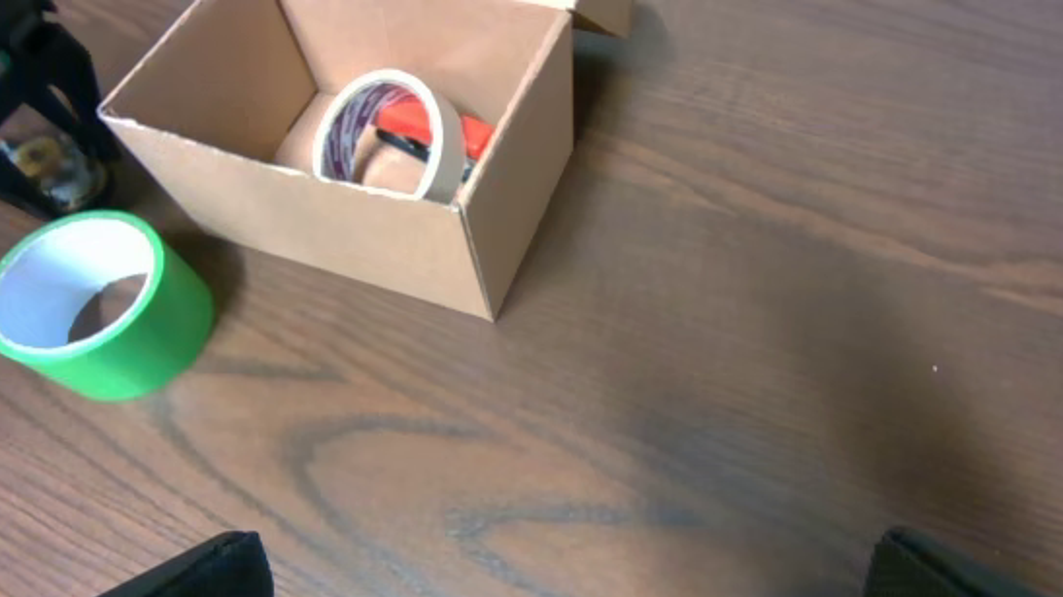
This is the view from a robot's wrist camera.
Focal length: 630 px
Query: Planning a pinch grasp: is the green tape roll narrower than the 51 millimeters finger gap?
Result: No
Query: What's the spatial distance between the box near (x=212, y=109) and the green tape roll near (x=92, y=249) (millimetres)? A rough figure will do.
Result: They're about 102 millimeters apart.
